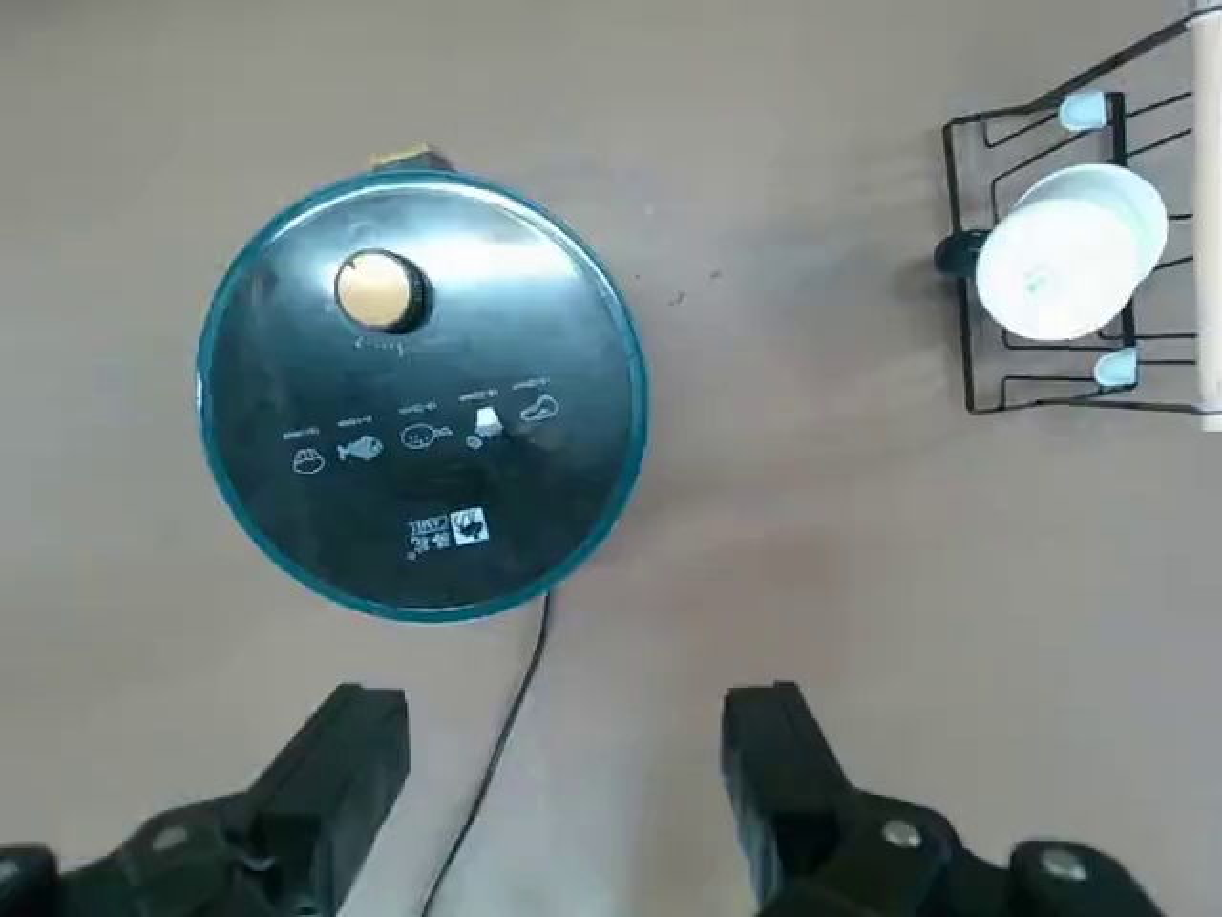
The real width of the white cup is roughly 8.5 cm.
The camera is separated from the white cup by 43.7 cm.
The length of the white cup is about 13.5 cm.
